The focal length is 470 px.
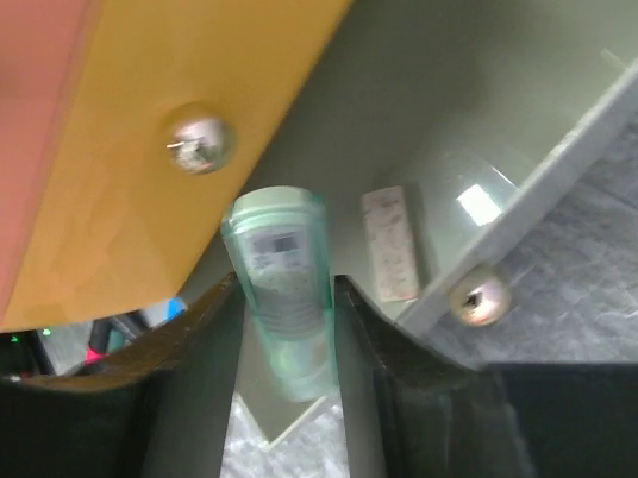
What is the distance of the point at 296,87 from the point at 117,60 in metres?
0.07

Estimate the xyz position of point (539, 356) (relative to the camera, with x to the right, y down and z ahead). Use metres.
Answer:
(0.103, 0.055, 0.222)

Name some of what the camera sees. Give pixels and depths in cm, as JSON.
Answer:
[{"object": "open drawer", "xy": [533, 85], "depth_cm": 21.2}]

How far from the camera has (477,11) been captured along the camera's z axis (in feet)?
0.74

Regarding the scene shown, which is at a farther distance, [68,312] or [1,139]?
[68,312]

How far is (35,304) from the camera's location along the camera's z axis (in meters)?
0.18

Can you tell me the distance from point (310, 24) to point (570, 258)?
0.496ft

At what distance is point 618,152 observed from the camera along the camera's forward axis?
195 mm

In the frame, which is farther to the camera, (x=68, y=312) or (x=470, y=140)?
(x=470, y=140)

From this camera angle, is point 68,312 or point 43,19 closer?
point 43,19

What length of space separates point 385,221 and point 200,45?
0.442ft

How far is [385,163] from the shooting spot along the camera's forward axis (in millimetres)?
264

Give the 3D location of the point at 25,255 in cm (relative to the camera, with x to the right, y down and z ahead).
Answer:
(-10.0, 0.6, 15.6)

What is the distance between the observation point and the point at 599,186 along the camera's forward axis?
0.658ft

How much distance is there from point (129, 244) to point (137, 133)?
5.6 centimetres

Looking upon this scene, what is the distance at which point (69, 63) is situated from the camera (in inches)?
4.57

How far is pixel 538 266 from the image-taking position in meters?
0.22

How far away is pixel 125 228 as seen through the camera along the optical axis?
0.576 feet
